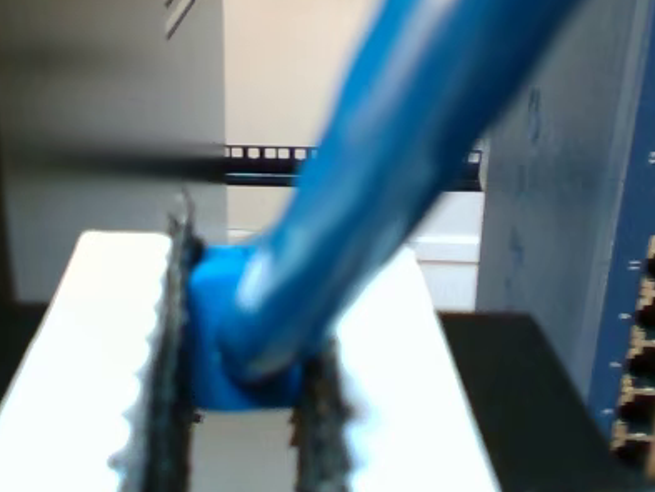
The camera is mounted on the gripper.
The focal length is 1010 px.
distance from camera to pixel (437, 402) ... 3.2 in
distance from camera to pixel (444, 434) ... 3.0 in
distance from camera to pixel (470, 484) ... 2.8 in
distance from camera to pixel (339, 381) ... 3.3 in
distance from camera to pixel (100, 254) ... 4.0 in
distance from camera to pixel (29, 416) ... 3.0 in
